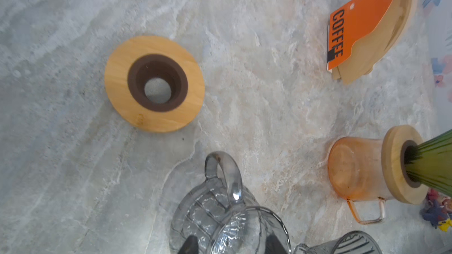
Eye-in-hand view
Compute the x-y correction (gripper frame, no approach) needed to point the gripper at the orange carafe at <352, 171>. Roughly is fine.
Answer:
Aligning the claw with the orange carafe at <352, 171> in the tool frame takes 18 centimetres right and 9 centimetres down.
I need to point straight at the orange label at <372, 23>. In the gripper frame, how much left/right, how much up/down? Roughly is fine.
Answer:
To center the orange label at <372, 23> on the tool axis, the gripper moves 22 centimetres right and 10 centimetres up.
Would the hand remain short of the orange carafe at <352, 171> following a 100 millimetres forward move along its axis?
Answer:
Yes.
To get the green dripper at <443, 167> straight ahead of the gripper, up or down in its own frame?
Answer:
In the end effector's frame, pointing straight at the green dripper at <443, 167> requires the gripper to move down.
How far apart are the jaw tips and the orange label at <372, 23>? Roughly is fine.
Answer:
The fingertips are 37 centimetres from the orange label at <372, 23>.
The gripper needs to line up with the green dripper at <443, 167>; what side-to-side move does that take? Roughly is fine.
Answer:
23 centimetres right, approximately.
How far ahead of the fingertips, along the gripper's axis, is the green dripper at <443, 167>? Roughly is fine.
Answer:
The green dripper at <443, 167> is 11 centimetres ahead.
